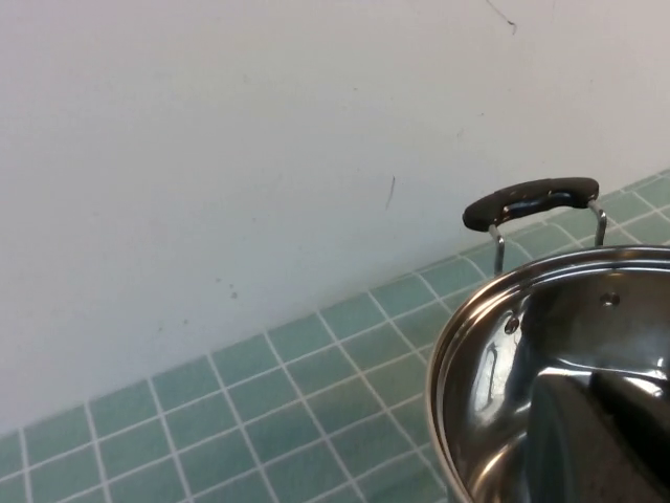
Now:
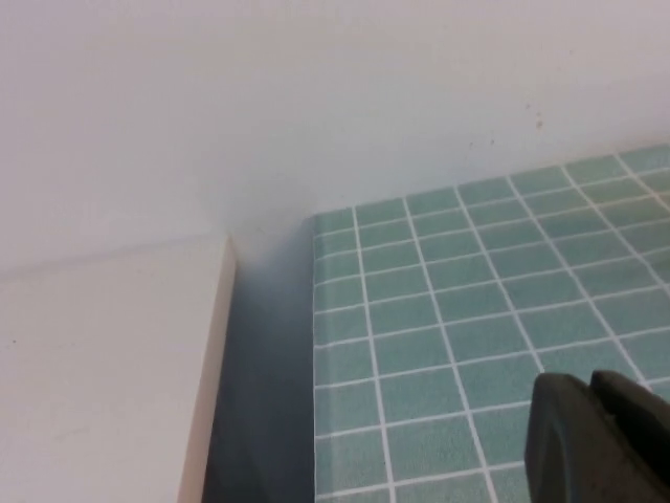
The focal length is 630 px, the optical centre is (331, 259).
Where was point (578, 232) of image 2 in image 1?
[290, 446]
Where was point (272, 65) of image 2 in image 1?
out of view
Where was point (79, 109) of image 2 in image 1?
out of view
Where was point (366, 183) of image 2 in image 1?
[33, 398]
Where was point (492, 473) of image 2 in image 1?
out of view
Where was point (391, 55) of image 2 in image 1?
[32, 257]
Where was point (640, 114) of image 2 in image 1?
[335, 272]
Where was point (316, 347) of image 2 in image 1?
out of view
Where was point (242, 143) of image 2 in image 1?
out of view
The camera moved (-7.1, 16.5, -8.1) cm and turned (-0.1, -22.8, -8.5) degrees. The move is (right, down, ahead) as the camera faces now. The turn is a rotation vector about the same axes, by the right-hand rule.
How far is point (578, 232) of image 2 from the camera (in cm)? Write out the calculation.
In image 1: (290, 446)
Lens distortion: small
Corrected for the turn = (290, 446) rotated by (0.1, 22.8, 8.5) degrees = (518, 464)
Parallax in y = 464 - 232 = 232 px
Pixels from centre = 464 - 259 = 205 px
Depth = (focal length * move down - pixels from centre * move ahead) / parallax = (630 * 16.5 - 205 * (-8.1)) / 232 = (10395 - (-1660.5)) / 232 = 12055.5 / 232 = 52.0 cm
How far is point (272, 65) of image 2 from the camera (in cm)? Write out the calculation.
In image 1: out of view, so can't triangulate
Depth by eye: about 57.5 cm
